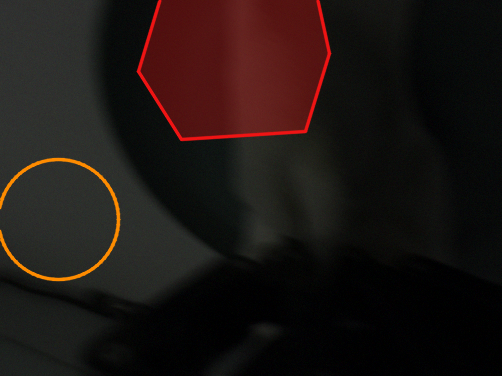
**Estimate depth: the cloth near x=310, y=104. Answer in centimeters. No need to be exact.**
13 cm

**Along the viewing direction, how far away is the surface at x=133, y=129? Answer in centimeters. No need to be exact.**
26 cm

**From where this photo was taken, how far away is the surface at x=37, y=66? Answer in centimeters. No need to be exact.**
27 cm

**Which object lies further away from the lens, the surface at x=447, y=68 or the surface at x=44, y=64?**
the surface at x=44, y=64

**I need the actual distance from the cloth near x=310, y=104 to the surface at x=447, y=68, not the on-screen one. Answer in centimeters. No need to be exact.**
7 cm

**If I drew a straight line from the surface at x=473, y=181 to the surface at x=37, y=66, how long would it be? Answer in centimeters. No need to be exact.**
29 cm

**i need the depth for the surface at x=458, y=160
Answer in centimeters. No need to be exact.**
20 cm

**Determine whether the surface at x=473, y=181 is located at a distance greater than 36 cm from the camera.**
no

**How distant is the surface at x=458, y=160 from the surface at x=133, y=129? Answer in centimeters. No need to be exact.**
20 cm

